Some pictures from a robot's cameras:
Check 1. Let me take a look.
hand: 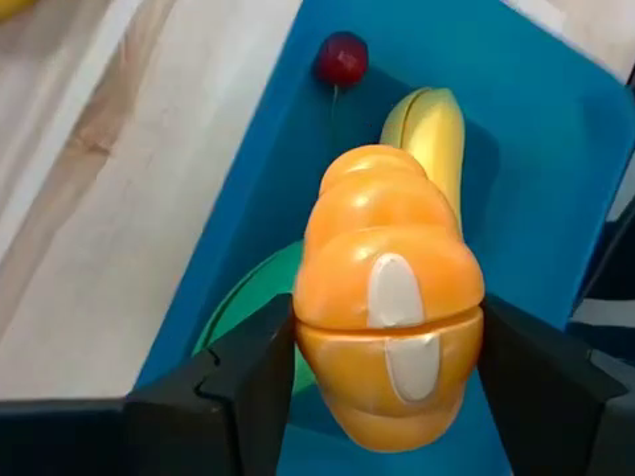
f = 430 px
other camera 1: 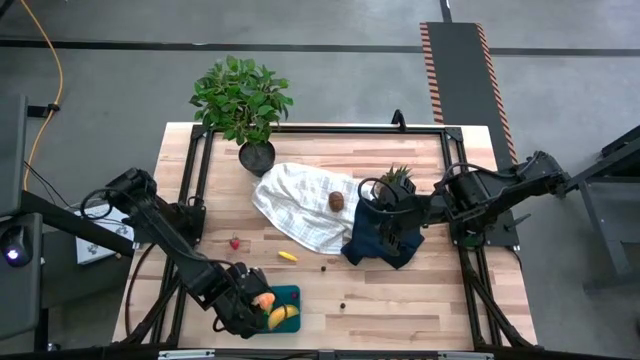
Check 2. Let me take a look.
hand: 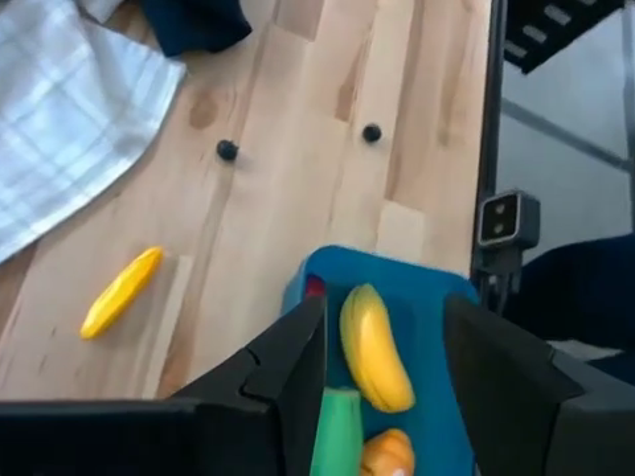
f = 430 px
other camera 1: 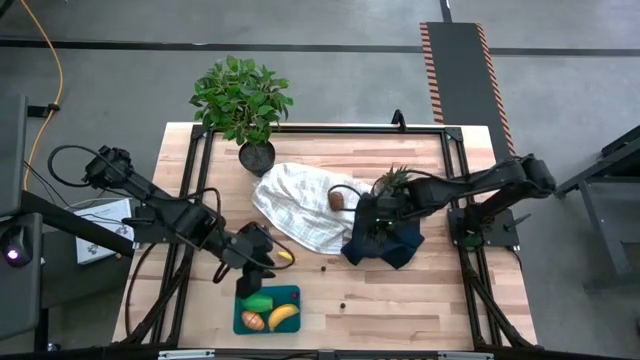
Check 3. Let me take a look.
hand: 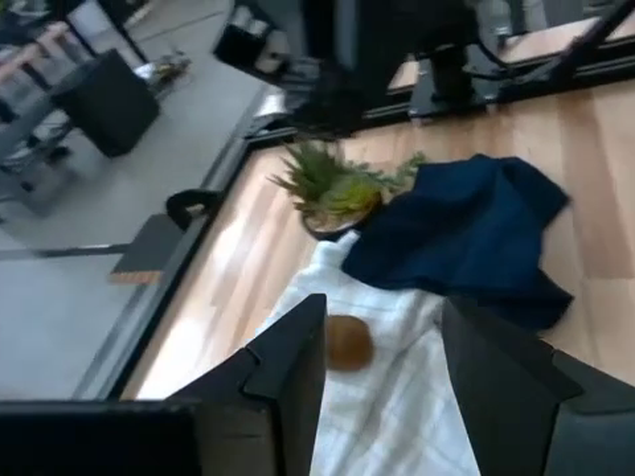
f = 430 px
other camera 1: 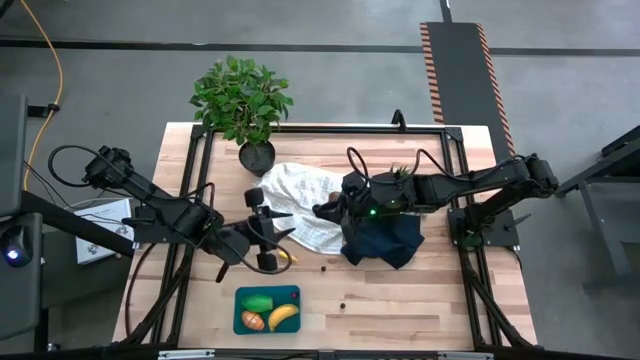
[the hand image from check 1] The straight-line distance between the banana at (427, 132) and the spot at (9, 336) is 18.1cm.
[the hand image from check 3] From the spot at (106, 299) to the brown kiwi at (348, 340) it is 231.0cm.
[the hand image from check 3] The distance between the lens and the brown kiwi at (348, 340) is 38.3cm.
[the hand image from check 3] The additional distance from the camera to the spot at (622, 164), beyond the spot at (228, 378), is 37.1cm.
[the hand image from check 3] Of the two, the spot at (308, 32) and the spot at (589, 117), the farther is the spot at (589, 117).
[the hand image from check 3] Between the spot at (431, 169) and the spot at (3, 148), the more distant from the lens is the spot at (3, 148).
